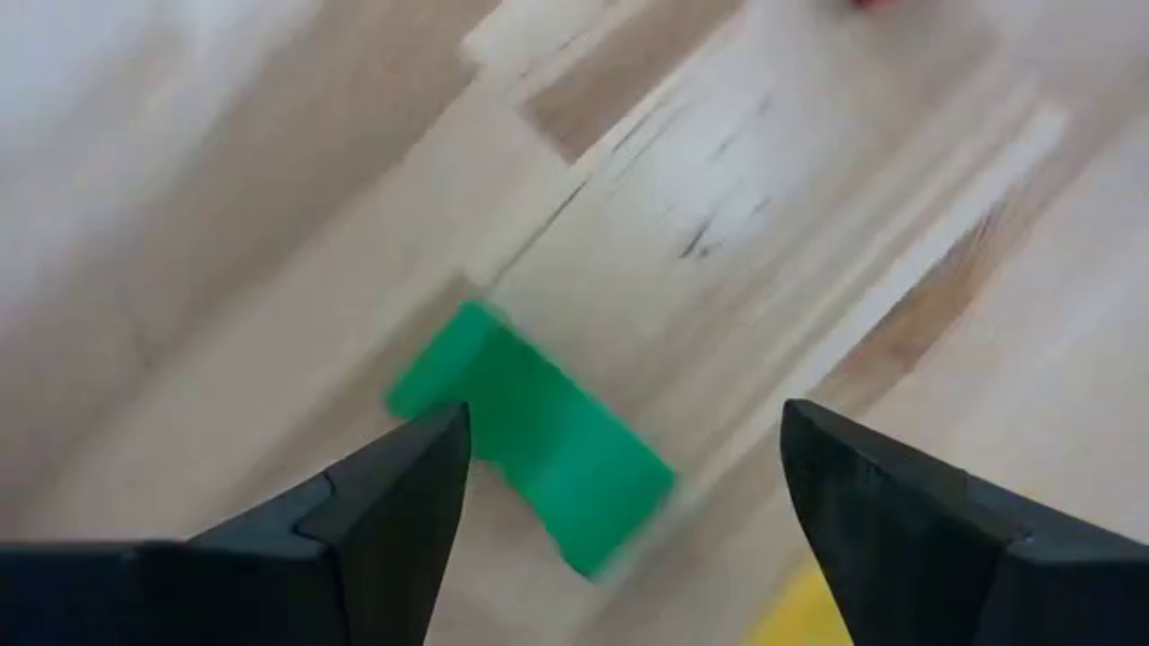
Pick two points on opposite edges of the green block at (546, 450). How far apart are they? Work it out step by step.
Real span ~ 6.8 cm
Endpoints: (427, 348), (637, 528)
Apparent span = sqrt((637 - 427)**2 + (528 - 348)**2) = 277 px
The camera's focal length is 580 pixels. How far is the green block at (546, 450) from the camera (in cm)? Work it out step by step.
Depth = focal length * real span / apparent span = 580 * 6.8 / 277 = 14.2 cm
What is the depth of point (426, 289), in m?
0.149
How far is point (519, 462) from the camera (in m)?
0.141
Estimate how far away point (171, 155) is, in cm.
14.3
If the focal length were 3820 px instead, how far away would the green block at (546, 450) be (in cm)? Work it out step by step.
Depth = focal length * real span / apparent span = 3820 * 6.8 / 277 = 93.8 cm
